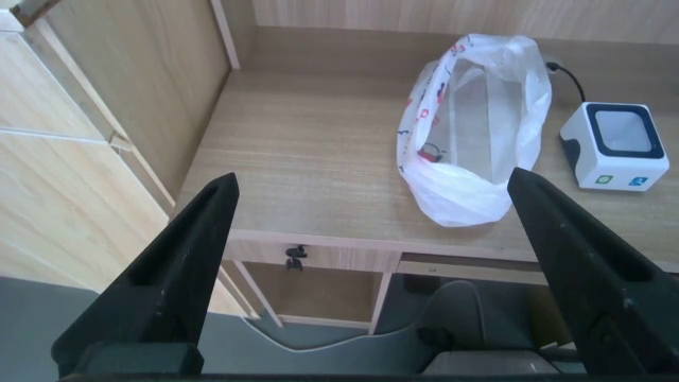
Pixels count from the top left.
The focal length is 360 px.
Ignore everything else; how wide is the bag at [466, 117] (metres)?
Answer: Just about 0.194 metres.
How far is the scanner at [614, 143] away from the bag at [466, 117] (metres)?
Answer: About 0.203 metres.
